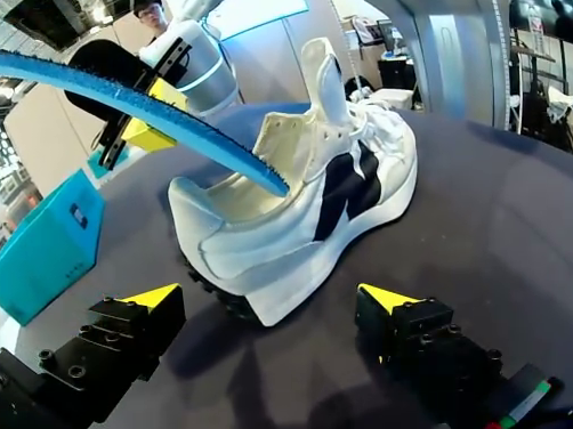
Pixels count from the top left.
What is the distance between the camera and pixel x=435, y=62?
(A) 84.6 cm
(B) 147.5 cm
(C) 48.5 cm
C
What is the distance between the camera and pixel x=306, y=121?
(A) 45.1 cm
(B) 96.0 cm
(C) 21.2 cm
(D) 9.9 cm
C
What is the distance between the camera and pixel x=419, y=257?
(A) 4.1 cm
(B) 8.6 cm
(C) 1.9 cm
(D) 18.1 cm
D
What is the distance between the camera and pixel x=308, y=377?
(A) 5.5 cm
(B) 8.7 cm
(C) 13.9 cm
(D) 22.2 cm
C
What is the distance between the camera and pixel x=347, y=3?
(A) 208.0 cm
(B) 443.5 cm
A
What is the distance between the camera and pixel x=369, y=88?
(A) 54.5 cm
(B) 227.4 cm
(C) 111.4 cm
B
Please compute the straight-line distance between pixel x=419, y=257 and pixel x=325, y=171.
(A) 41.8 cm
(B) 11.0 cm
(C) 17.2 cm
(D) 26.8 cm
B
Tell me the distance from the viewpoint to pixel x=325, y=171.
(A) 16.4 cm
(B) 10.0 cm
A
